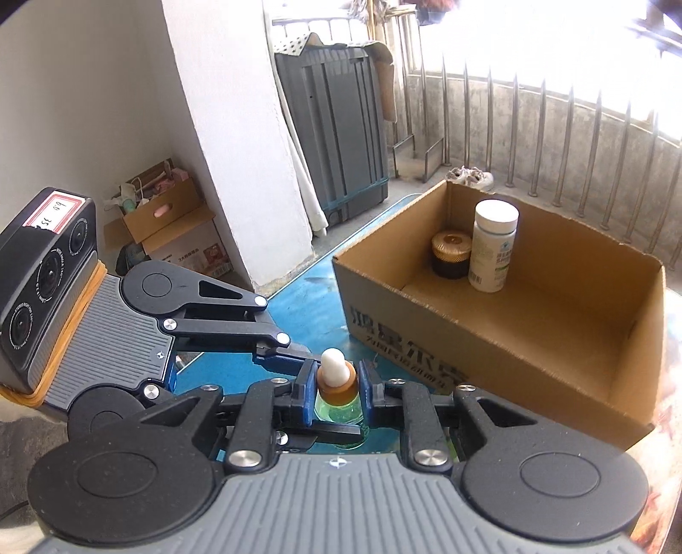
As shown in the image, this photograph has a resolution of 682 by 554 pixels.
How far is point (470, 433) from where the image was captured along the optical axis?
2.78 inches

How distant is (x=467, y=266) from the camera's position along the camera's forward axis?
0.383 meters

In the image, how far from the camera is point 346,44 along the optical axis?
869mm

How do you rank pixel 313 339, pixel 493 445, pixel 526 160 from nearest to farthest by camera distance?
pixel 493 445 < pixel 313 339 < pixel 526 160

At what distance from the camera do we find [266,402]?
0.081m

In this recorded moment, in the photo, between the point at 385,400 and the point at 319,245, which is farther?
the point at 319,245

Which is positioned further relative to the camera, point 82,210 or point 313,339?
point 313,339

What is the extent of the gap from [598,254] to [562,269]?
55 mm

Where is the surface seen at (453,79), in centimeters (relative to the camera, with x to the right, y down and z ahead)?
(61.0, -111.5, 134.2)

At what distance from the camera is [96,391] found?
9.4 cm

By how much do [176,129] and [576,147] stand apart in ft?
5.418

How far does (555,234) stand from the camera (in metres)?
0.303

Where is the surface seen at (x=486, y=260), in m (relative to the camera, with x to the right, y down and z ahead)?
(0.170, -0.033, 0.338)

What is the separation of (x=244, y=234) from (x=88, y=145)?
2.780 feet

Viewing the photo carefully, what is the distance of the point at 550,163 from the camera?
1.217 m

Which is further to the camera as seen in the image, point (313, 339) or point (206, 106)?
point (206, 106)

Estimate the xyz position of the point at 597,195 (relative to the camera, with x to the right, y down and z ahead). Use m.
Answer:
(1.233, -0.447, 1.085)

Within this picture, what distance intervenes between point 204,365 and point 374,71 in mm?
1191

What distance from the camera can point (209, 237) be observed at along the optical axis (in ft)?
3.619

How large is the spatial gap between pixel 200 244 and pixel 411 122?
56.45 inches

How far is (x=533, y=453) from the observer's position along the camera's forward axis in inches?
1.92

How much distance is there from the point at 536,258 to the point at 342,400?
0.336 m

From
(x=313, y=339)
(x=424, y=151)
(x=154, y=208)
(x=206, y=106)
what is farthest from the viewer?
(x=424, y=151)
